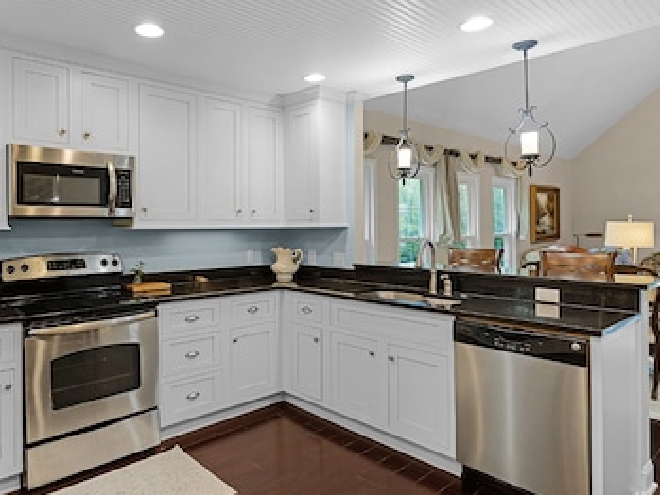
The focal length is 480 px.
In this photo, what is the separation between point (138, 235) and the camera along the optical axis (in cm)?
348

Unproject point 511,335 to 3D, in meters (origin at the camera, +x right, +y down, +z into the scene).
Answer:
(0.87, 0.43, 2.59)

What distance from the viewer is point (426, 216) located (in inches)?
262

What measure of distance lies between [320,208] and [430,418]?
1.79 metres

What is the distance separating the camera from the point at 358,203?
4.18 metres

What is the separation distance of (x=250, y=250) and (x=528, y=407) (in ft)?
8.28

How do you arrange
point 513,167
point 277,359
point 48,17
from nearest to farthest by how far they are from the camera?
point 48,17 → point 277,359 → point 513,167

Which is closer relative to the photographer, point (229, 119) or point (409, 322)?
point (409, 322)

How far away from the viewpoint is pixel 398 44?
3.12 metres

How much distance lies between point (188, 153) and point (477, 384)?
2435mm

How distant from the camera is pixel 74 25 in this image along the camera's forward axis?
2.45m

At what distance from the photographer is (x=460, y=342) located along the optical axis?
9.08 feet

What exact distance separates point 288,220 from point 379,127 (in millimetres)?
2201

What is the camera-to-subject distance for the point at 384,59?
339 cm

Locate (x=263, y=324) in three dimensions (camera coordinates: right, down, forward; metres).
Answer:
(-0.53, 0.58, 3.63)

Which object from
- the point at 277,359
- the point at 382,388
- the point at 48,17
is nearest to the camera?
the point at 48,17

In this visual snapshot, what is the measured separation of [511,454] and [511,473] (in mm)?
98

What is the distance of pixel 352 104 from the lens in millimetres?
4132

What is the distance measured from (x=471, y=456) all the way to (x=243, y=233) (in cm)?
244

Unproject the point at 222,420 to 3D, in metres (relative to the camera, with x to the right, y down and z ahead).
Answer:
(-0.79, 1.23, 3.39)

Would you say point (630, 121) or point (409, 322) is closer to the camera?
point (409, 322)

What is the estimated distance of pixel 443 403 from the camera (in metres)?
2.88

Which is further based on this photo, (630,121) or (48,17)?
(630,121)
